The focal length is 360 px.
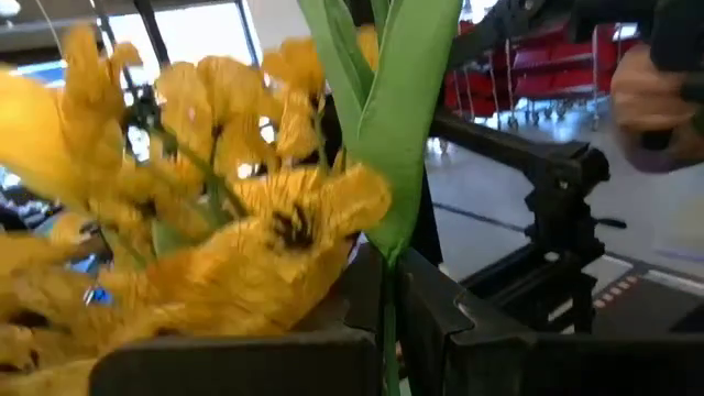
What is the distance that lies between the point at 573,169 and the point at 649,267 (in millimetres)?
1680

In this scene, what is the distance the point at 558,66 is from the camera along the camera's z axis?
11.767 feet

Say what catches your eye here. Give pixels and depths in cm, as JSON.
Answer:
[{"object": "yellow bud stem", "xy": [387, 165], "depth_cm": 9.9}]

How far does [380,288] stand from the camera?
77 mm

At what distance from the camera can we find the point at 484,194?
282.5 cm

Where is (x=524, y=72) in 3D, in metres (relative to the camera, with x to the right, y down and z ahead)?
(1.816, -1.394, 3.814)

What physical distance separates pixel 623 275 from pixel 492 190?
1.306 metres

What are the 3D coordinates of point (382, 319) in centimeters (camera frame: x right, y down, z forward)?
(0.5, 2.2, 6.8)

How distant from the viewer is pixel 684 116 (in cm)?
35.7

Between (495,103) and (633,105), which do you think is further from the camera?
(495,103)

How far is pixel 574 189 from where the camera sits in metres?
0.429

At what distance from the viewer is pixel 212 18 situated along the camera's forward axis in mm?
3837

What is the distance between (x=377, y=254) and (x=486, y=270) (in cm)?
41.8

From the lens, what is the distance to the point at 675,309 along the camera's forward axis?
54.27 inches

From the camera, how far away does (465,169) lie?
3.488 meters

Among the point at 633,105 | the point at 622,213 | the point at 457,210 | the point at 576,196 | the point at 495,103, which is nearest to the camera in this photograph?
the point at 633,105

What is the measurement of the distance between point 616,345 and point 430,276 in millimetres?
48

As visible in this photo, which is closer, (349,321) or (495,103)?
(349,321)
